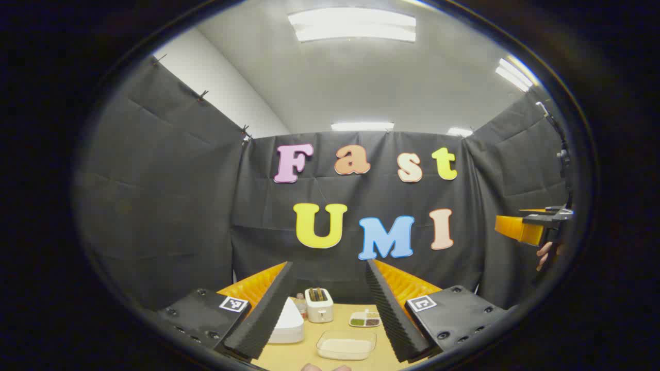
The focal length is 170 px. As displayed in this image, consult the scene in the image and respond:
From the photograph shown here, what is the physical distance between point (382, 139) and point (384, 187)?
441 mm

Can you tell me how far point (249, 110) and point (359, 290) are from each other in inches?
116.11

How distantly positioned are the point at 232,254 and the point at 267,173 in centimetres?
80.0

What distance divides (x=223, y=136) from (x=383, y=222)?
4.636ft

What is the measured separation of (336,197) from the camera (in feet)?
3.577

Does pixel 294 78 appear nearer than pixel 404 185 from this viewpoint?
No

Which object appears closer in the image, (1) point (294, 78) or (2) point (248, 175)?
(2) point (248, 175)

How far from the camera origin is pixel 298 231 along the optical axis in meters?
1.037

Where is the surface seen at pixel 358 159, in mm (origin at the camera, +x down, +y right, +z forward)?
(-237, 206, 1158)

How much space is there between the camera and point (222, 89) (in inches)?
58.56

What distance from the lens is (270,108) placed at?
110.15 inches

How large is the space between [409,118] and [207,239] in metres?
3.433

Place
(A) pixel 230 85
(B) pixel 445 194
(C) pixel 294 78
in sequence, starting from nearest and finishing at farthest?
(B) pixel 445 194
(A) pixel 230 85
(C) pixel 294 78

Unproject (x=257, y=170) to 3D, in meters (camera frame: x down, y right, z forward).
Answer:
(-0.165, -0.602, 1.267)

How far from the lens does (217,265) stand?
32.87 inches

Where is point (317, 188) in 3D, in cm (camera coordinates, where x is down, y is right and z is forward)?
(0.4, -8.8, 113.5)

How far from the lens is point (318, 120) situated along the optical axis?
3.080m

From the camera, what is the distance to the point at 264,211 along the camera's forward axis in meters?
1.121

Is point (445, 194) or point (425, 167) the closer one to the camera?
point (445, 194)

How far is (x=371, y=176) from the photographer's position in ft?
3.596

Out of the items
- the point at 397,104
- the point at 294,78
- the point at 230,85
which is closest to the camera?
the point at 230,85

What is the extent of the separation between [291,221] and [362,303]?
0.822 metres

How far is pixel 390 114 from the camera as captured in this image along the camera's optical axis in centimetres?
259.8
